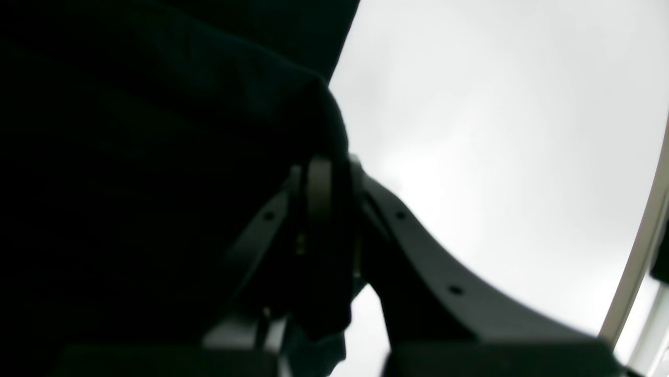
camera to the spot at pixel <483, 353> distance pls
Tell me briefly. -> 3.6 centimeters, roughly.
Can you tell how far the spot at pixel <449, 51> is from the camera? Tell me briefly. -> Estimated at 21.1 centimeters.
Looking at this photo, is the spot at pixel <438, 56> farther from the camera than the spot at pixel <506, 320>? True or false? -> True
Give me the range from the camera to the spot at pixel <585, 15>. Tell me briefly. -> Approximately 25.1 centimeters.
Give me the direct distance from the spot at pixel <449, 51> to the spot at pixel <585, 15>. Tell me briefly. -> Roughly 15.3 centimeters in a straight line.
